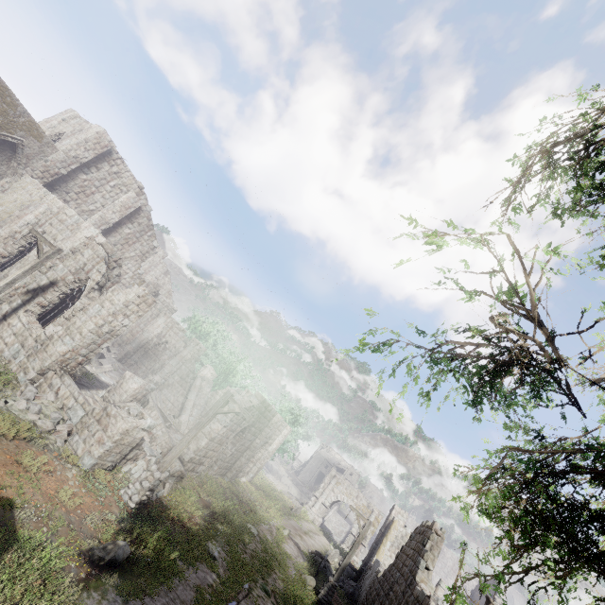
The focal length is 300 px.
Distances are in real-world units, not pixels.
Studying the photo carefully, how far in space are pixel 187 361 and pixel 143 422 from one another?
56.3 feet

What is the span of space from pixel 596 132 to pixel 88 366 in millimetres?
24184

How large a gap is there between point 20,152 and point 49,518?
22.6 metres

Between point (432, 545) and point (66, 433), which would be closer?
point (66, 433)

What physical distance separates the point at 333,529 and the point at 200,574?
139 ft

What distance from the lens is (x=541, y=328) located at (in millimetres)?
1946

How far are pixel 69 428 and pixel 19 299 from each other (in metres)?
8.16

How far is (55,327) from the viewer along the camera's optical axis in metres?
13.4

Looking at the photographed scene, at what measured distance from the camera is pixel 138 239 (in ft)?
95.3

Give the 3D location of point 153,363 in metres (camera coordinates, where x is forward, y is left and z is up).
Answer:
(28.14, 13.85, -5.67)

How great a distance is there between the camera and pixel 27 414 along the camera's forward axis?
10000 mm

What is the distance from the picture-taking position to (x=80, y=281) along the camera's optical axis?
14.9 m

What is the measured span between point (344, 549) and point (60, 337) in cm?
3663

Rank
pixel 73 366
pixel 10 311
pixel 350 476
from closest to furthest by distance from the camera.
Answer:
1. pixel 73 366
2. pixel 10 311
3. pixel 350 476

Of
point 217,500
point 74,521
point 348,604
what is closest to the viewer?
point 74,521

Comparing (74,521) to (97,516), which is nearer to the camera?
(74,521)

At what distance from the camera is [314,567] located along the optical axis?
20672 millimetres

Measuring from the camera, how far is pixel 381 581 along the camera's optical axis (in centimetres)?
1764

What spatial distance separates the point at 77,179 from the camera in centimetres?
2281

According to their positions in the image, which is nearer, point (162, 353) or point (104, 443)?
point (104, 443)

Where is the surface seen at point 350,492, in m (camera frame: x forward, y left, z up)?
(37.06, -5.85, -23.22)

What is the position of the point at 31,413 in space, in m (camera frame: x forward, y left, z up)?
(10.11, 9.05, -3.71)

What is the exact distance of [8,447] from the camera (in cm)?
817
